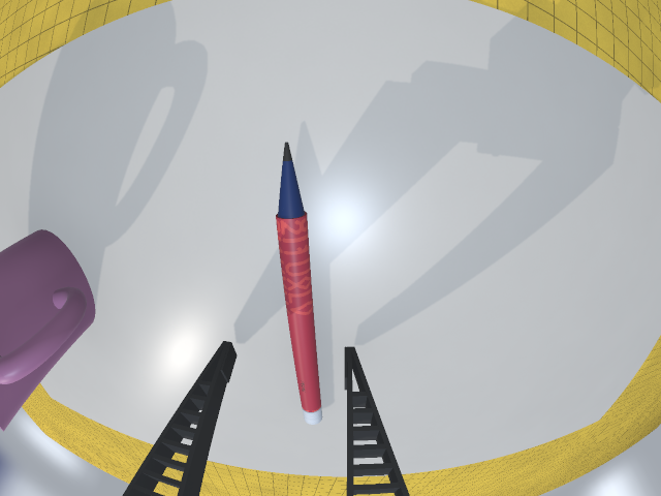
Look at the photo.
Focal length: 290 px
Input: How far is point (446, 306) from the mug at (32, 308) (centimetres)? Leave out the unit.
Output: 18.7
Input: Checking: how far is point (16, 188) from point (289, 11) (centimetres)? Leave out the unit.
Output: 18.0
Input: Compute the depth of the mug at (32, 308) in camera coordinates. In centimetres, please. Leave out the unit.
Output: 7.5
